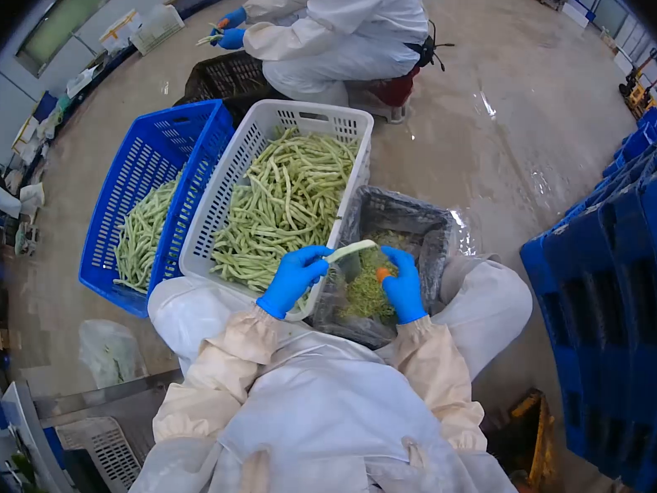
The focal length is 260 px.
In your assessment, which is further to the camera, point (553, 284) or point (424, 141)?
point (424, 141)

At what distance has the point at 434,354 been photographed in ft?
1.159

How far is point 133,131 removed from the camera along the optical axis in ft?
2.230

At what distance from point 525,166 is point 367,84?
0.676 metres

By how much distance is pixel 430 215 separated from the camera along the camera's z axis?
25.81 inches

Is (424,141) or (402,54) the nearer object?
(402,54)

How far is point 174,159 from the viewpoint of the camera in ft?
3.036

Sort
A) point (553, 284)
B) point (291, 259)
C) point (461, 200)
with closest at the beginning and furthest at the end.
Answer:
point (291, 259), point (553, 284), point (461, 200)

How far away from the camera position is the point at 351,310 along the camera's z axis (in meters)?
0.747

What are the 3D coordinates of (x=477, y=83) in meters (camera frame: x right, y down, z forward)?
(0.684, -0.771, 0.861)

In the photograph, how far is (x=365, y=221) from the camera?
0.776 m

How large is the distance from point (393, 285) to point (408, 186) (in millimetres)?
555

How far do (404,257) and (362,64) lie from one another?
22.16 inches

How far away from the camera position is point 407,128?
880 millimetres

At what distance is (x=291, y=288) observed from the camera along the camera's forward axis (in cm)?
38.2

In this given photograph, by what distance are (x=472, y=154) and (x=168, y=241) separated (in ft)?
3.401

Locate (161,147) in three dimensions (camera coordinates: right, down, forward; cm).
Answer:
(-69.1, -42.1, 84.1)

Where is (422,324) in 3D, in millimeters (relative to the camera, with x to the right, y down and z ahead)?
(148, 121, 370)

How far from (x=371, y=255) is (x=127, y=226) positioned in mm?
861

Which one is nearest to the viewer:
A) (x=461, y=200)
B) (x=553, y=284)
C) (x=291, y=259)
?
(x=291, y=259)

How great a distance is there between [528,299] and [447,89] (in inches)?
38.47

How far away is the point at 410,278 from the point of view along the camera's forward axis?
417 millimetres
